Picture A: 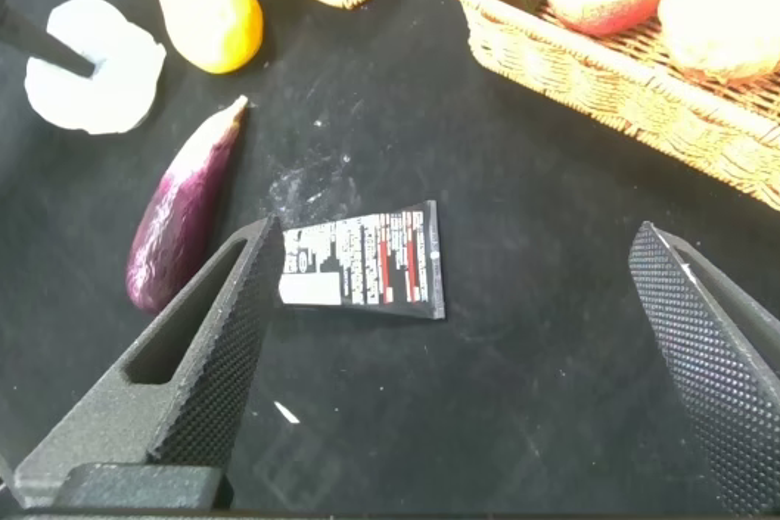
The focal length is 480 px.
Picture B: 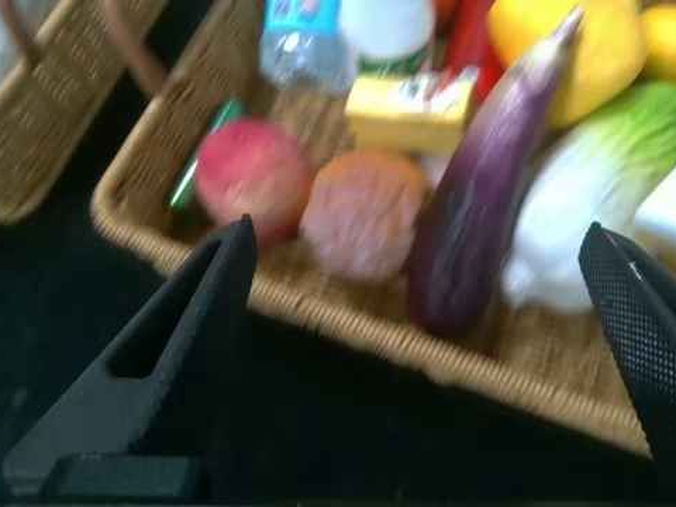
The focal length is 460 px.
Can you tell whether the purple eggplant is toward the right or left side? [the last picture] right
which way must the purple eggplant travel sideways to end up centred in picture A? right
